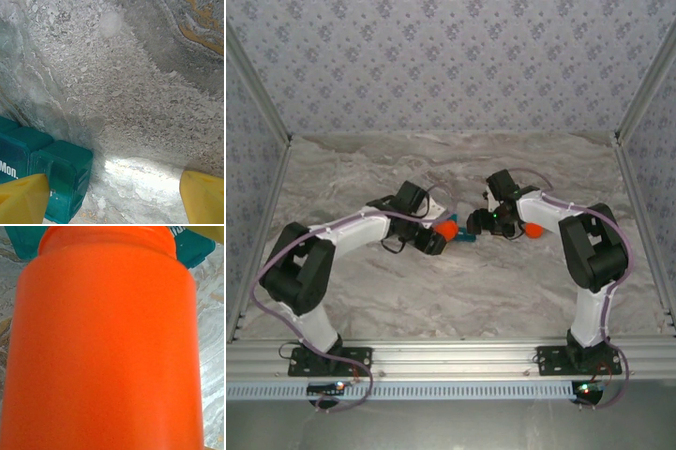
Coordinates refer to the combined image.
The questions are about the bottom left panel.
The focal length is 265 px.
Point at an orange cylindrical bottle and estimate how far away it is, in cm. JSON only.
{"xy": [102, 377], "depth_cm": 5.3}
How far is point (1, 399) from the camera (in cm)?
12.5
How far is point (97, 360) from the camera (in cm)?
5.3
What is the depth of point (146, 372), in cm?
5.4
